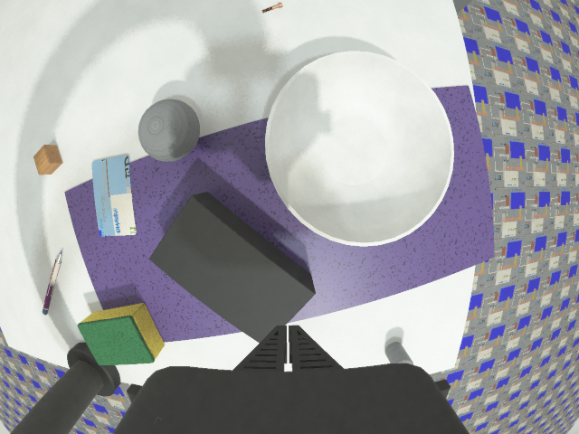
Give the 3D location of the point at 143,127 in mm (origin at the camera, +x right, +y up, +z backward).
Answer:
(-120, 74, -194)

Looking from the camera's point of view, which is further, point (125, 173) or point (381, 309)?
point (381, 309)

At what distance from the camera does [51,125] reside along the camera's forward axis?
0.24 m

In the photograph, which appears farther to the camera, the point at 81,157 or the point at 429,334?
the point at 429,334

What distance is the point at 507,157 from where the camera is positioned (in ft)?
3.53

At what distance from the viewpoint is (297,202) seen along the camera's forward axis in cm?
22.1

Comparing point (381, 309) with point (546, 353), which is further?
point (546, 353)

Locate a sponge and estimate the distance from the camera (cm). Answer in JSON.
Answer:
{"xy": [122, 335], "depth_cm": 24.1}

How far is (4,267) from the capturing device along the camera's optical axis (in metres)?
0.27

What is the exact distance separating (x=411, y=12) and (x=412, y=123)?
0.482 ft

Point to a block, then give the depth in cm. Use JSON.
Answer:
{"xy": [47, 159], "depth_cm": 22.4}

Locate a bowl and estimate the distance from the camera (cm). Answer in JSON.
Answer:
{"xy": [359, 148], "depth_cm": 24.8}

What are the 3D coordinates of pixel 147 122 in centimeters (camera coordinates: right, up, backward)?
(-11.5, 7.6, -19.2)

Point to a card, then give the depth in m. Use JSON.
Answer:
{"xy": [113, 196], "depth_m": 0.255}

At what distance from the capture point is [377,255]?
26.9 centimetres

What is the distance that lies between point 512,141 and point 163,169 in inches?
61.67

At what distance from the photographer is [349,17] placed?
231mm

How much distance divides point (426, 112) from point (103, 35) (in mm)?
371

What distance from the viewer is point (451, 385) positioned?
129.0cm

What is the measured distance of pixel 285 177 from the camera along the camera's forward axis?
22.2cm

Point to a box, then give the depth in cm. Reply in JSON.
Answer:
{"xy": [232, 268], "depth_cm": 21.9}

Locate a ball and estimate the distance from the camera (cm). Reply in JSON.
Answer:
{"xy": [168, 130], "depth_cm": 19.5}

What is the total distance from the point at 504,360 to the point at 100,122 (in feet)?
7.39
